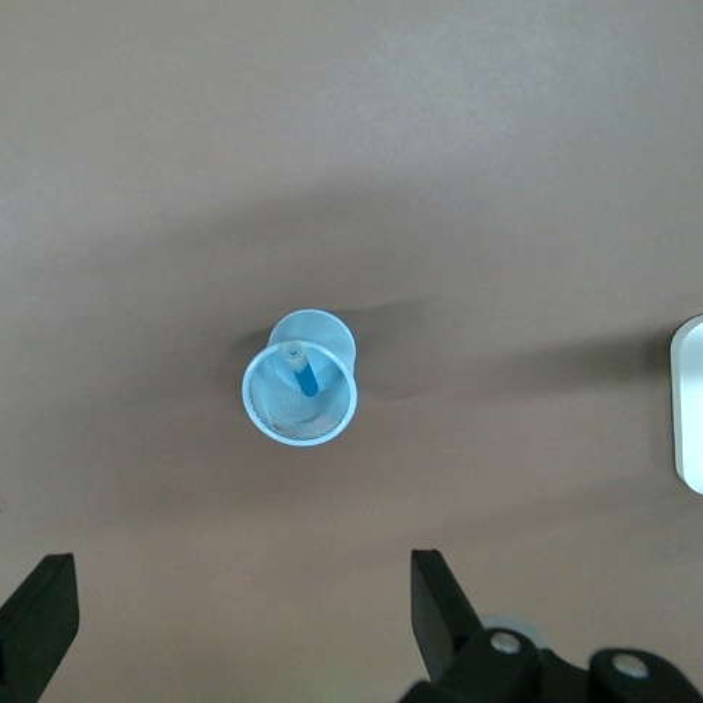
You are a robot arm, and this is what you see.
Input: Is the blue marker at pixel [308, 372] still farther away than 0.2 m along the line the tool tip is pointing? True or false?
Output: True.
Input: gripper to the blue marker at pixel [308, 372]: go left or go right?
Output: I'd say right.
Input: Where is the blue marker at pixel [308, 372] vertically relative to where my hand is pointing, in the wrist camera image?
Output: Just 0.002 m up.
